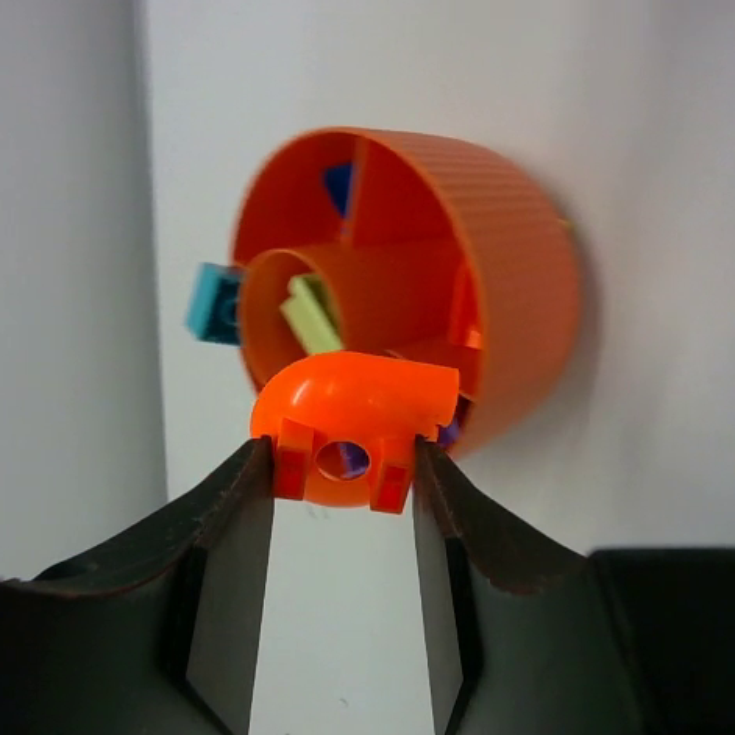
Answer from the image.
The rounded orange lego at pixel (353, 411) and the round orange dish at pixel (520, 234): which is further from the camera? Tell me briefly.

The farther one is the round orange dish.

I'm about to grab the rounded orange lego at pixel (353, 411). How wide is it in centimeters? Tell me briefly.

About 4.0 cm across.

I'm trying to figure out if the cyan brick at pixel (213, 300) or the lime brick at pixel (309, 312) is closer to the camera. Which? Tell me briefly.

The lime brick is nearer.

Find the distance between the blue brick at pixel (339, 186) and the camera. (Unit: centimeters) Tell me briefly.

Approximately 29.1 cm.

